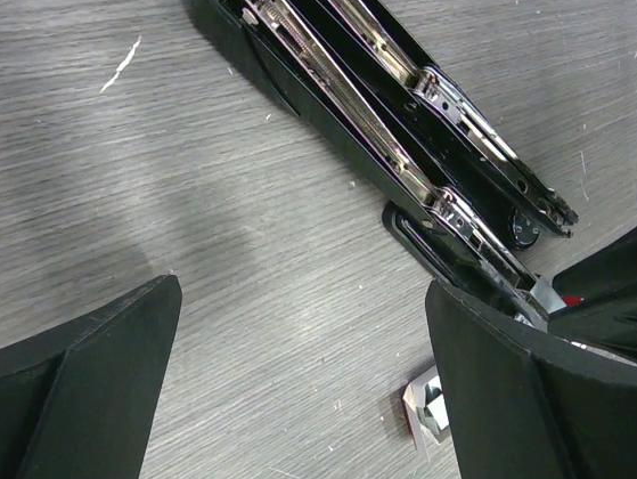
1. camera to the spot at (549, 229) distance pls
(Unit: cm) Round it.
Approx. 26 centimetres.
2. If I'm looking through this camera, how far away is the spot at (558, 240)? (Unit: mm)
Approx. 320 millimetres.
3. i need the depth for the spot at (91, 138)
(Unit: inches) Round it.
Approx. 6 inches.
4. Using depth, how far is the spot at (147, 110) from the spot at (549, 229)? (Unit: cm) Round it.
Approx. 23 centimetres.
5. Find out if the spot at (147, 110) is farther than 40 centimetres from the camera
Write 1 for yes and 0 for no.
0
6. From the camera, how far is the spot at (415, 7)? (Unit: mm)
Approx. 230 millimetres.
